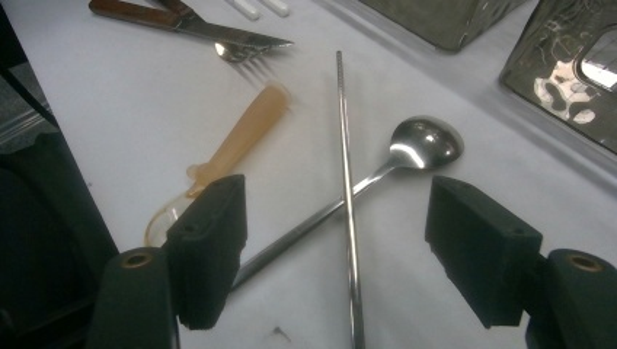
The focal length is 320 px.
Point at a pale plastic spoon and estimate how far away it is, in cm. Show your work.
Location: (267, 109)
Edges: (144, 239), (284, 89)
Apparent size = √((284 - 144)² + (239 - 89)²) = 205 px
True size ≈ 12.0 cm
Depth = focal length × true size / apparent size = 320 × 12.0 / 205 = 18.7 cm
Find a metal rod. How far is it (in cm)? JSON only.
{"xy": [357, 317], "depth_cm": 14.7}
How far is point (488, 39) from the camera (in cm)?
22.9
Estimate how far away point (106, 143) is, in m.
0.212
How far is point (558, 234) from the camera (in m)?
0.157
